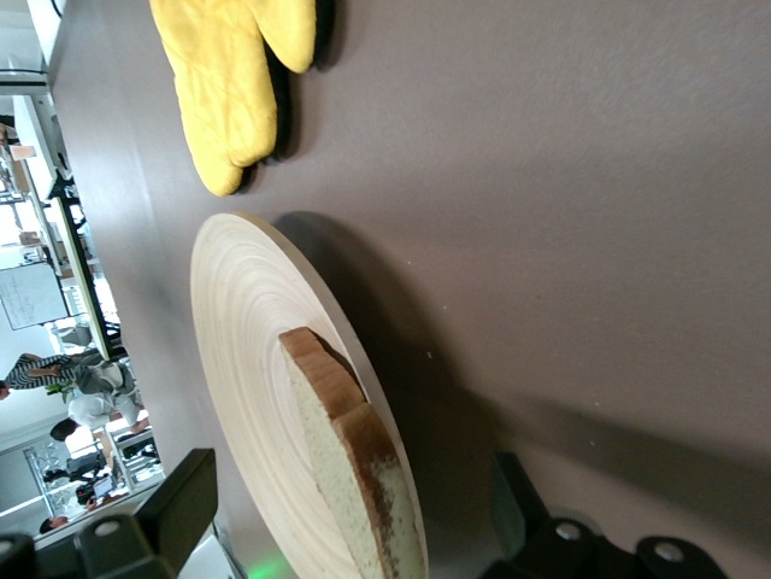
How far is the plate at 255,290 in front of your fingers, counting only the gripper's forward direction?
175mm.
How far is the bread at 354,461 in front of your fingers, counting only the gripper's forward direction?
13mm.
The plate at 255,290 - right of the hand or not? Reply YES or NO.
NO.
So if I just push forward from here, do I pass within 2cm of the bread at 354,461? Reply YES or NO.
YES.
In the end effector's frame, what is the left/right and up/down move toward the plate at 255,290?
Left 82mm, up 41mm.
